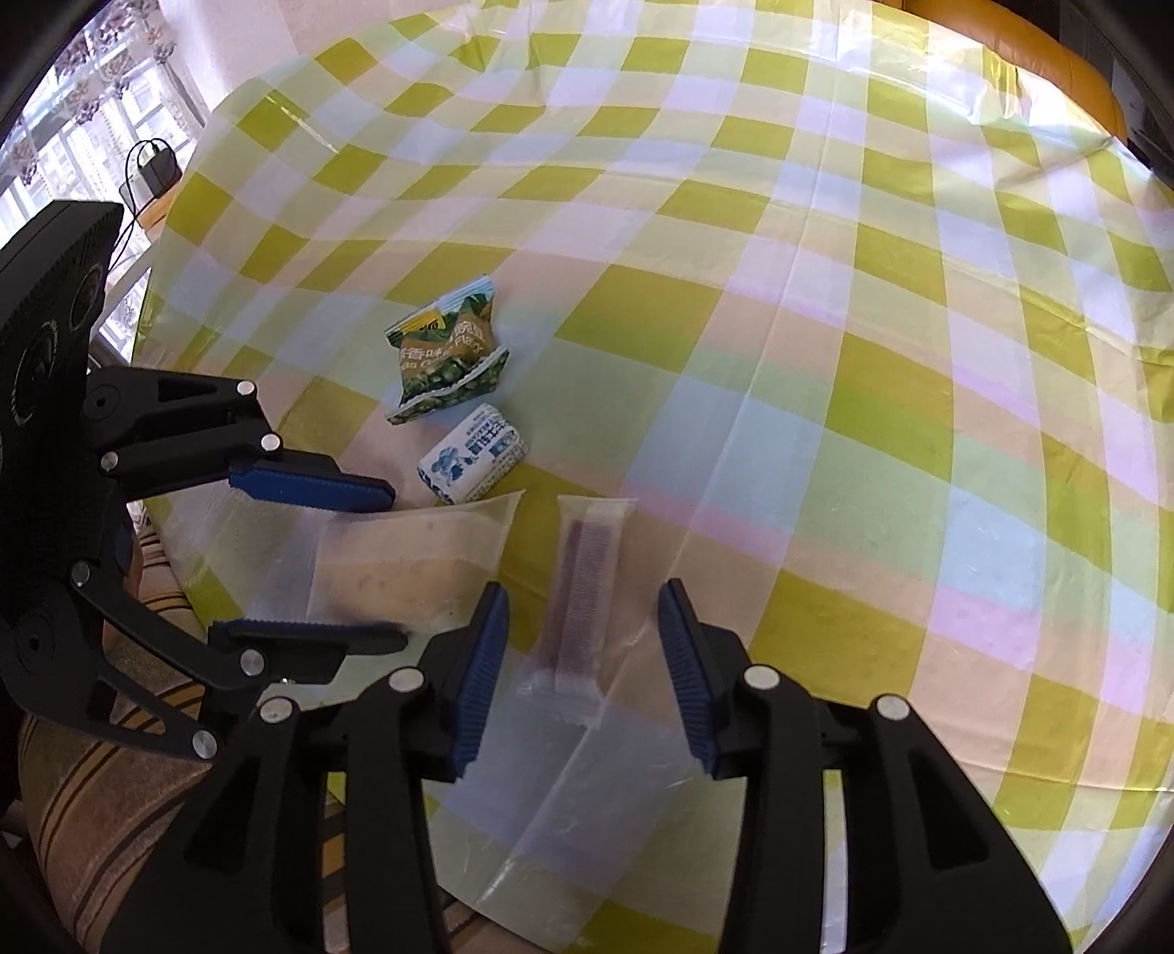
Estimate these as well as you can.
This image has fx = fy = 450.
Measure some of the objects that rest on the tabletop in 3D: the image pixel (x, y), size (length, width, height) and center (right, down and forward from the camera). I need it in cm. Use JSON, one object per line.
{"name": "blue white wrapped candy", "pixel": [463, 467], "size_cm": [3.2, 2.1, 1.5], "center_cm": [-3.7, -0.4, 14.9]}

